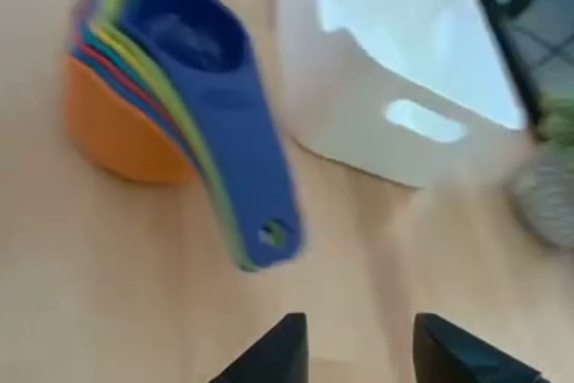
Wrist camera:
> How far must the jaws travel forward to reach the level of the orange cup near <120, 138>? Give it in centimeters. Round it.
13 centimeters
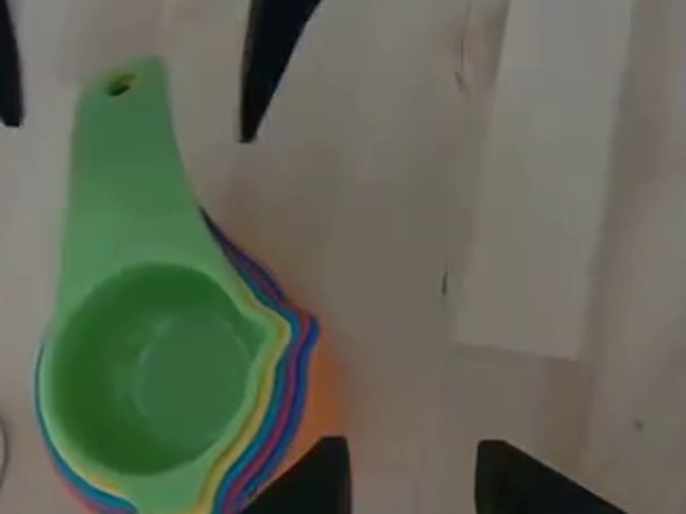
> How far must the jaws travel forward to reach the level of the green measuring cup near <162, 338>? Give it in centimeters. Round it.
8 centimeters
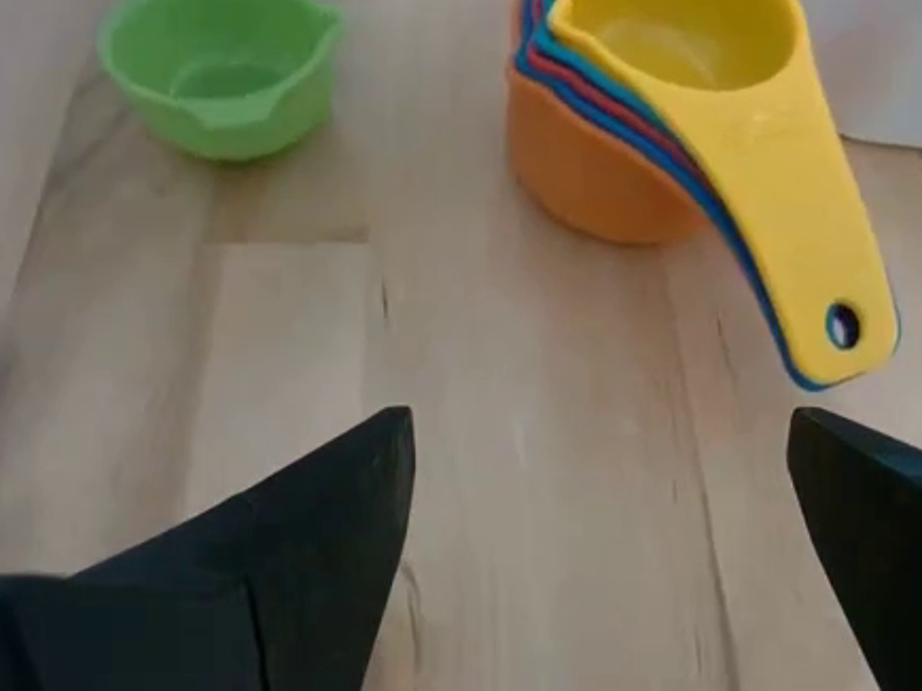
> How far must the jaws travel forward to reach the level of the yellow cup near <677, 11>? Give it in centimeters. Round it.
12 centimeters
